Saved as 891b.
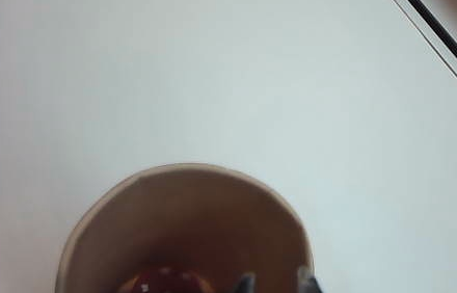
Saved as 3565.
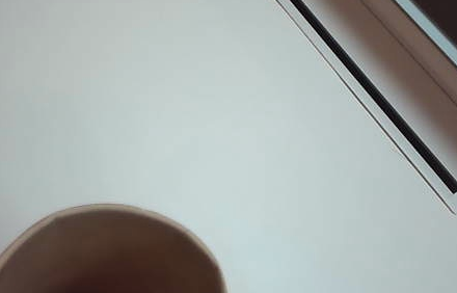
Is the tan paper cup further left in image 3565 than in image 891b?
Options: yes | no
yes
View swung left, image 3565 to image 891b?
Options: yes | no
yes
